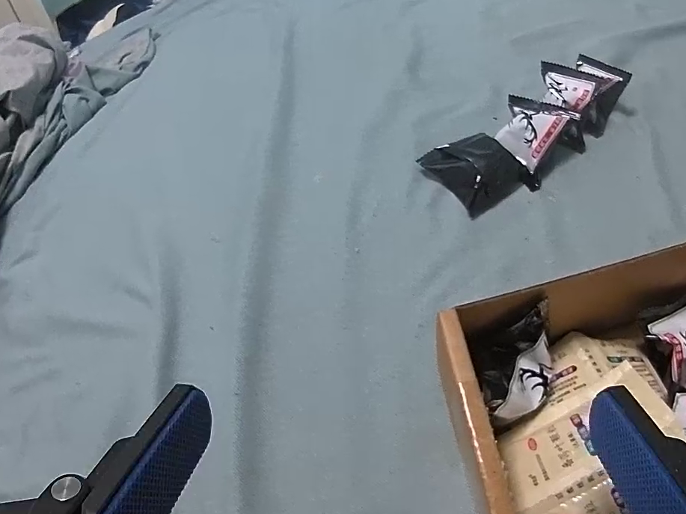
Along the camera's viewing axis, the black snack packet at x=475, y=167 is 30.2 centimeters out.
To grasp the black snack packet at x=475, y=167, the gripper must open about 5.4 centimeters.
